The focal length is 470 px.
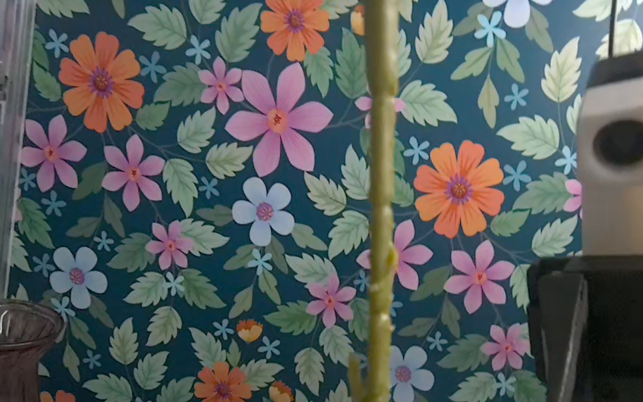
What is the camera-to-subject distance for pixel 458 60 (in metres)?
0.61

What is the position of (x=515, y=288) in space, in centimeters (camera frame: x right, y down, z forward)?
(27.0, 11.4, 61.6)

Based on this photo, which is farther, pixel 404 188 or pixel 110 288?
pixel 110 288

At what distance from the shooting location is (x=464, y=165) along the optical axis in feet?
2.03

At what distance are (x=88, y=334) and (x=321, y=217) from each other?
398 mm

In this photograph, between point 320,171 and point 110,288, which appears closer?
point 320,171

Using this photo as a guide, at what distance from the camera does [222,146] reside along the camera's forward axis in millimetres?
682

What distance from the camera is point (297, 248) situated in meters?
0.68

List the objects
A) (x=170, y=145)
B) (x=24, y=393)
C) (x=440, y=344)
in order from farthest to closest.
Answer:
(x=170, y=145), (x=440, y=344), (x=24, y=393)

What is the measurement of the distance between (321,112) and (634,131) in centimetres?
50.1

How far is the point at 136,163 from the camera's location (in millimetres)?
708

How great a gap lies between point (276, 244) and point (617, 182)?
537 millimetres

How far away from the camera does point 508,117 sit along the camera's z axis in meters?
0.60

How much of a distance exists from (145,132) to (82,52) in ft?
0.41

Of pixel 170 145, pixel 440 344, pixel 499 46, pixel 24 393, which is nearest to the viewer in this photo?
pixel 24 393

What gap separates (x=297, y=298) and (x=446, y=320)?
217mm

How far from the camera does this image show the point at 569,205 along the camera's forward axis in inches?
23.29

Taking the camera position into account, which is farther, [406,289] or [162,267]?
[162,267]

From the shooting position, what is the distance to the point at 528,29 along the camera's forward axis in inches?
23.10

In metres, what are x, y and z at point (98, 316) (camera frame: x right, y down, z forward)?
(-0.331, 0.168, 0.741)

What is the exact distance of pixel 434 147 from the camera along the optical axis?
0.62m

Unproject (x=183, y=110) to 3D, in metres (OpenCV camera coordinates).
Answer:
(-0.181, -0.108, 0.688)

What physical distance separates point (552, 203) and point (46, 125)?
70.2cm
